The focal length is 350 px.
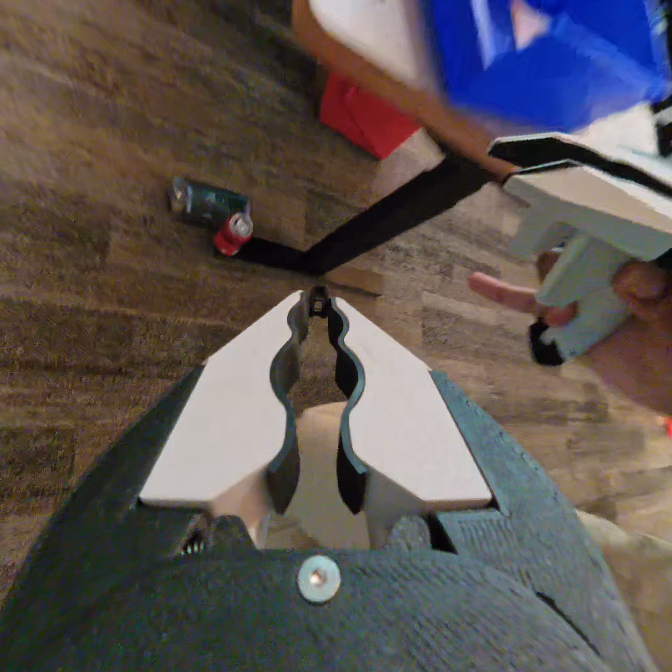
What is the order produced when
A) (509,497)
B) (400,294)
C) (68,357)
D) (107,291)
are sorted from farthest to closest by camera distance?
1. (400,294)
2. (107,291)
3. (68,357)
4. (509,497)

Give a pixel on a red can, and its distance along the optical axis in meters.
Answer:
(234, 234), 0.809 meters

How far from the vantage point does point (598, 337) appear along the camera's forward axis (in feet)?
0.682

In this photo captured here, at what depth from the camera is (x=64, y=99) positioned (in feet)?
2.566

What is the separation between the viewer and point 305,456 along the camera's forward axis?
1.829ft

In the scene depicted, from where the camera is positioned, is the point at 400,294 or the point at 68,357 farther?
the point at 400,294

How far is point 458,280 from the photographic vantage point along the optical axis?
147.6 centimetres

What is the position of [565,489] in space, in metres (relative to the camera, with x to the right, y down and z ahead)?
(1.097, 0.738, 1.728)

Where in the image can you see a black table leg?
(382, 222)

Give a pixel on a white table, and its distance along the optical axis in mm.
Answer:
[345,8], 301 mm

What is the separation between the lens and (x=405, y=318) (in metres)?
1.283

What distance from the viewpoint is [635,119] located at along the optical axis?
2.222 feet

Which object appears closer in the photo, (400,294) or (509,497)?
(509,497)

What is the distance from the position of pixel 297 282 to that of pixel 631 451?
7.802 feet

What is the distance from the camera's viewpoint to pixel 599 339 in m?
0.209

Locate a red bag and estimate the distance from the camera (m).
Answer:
[359,117], 1.128 m

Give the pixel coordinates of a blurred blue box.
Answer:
[541, 8]

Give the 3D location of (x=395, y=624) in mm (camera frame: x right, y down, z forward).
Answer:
(8, 37, 46)

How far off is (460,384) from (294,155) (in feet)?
3.352

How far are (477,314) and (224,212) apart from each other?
1.089m

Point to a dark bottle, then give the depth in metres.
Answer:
(204, 201), 0.922 metres

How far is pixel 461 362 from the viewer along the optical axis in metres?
1.425

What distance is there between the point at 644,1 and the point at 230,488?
0.695 m
